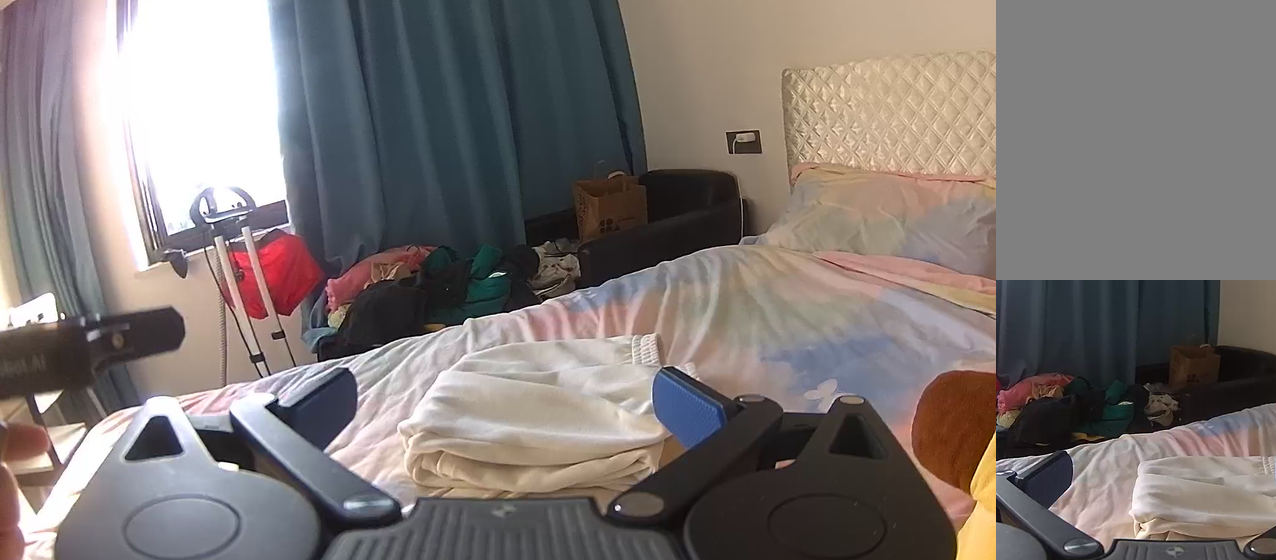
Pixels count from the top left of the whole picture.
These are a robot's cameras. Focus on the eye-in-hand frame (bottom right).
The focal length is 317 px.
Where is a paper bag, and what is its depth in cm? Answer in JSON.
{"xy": [1194, 366], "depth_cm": 185.5}
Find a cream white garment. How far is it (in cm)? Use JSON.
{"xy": [1202, 494], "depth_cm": 64.5}
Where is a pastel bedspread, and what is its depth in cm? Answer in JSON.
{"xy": [1258, 430], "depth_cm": 96.9}
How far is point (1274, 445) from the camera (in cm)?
87.6
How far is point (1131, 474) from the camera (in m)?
0.74
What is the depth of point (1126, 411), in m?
1.40
